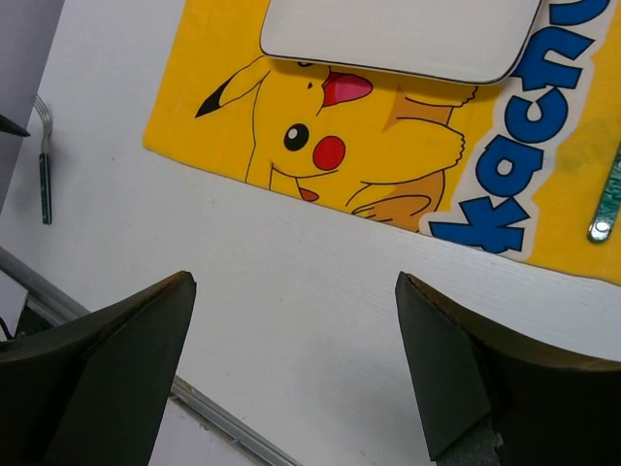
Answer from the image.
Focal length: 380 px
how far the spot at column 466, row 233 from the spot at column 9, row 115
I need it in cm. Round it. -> 77
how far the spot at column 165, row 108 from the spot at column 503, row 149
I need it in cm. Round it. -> 40
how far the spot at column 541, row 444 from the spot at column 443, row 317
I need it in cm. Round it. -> 4
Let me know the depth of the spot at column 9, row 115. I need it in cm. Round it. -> 65
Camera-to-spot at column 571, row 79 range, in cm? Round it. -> 29
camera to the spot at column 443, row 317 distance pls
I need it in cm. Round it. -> 10
